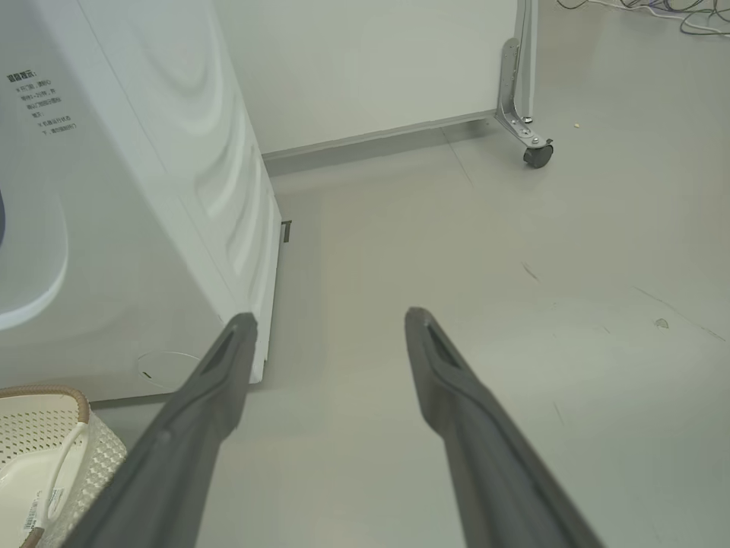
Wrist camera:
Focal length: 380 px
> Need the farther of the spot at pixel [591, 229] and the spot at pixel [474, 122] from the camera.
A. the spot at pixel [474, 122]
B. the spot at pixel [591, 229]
A.
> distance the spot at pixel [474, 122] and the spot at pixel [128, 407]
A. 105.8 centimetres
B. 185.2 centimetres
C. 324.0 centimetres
A.
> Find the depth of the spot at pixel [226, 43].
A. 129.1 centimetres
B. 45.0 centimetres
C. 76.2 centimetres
C.
